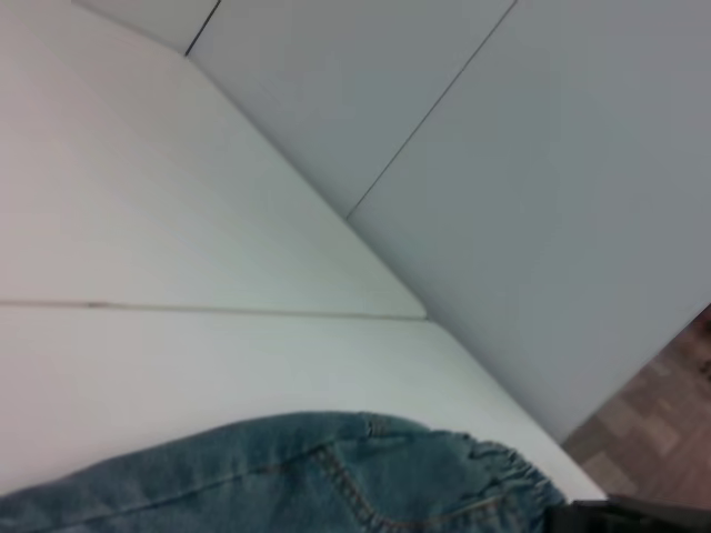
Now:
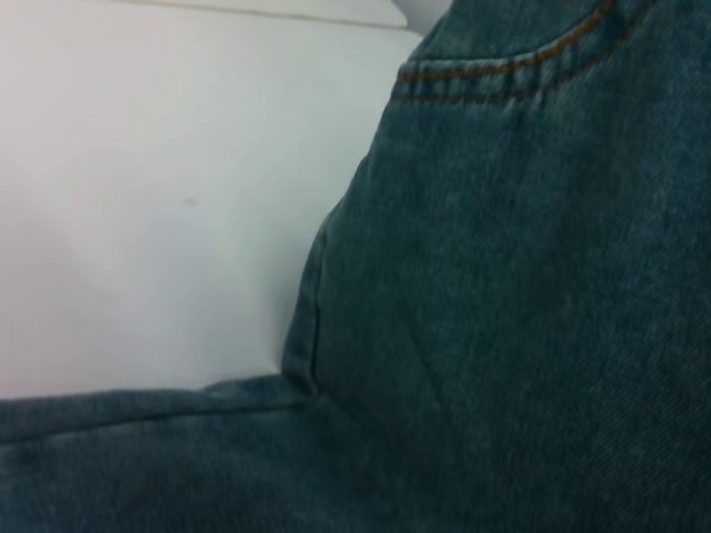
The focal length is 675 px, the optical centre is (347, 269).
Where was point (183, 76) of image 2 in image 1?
[294, 366]
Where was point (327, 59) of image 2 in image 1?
[377, 346]
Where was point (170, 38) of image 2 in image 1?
[282, 335]
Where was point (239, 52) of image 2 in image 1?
[323, 344]
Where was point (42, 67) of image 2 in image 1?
[217, 364]
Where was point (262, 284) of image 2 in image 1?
out of view
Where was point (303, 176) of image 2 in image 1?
hidden
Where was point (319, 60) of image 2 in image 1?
[373, 348]
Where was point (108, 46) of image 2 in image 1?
[249, 344]
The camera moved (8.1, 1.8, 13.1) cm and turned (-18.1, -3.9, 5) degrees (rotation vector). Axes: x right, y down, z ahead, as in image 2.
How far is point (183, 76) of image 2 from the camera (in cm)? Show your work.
In image 1: (294, 366)
Lens distortion: small
With the camera's turn undone = (294, 366) rotated by (18.1, 3.9, -5) degrees = (340, 153)
Parallax in x = 340 − 183 = 157 px
Pixels from centre = 340 − 347 = -7 px
Depth = (focal length × move right − pixels from centre × move ahead) ÷ parallax = (675 × 8.1 − (-7) × 13.1) ÷ 157 = (5467.5 − (-91.7)) ÷ 157 = 5559.2 ÷ 157 = 35.4 cm
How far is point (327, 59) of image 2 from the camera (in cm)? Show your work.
In image 1: (377, 346)
Lens distortion: small
With the camera's turn undone = (377, 346) rotated by (18.1, 3.9, -5) degrees = (422, 125)
Parallax in x = 422 − 327 = 95 px
Pixels from centre = 422 − 347 = 75 px
Depth = (focal length × move right − pixels from centre × move ahead) ÷ parallax = (675 × 8.1 − 75 × 13.1) ÷ 95 = (5467.5 − 982.5) ÷ 95 = 4485 ÷ 95 = 47.2 cm
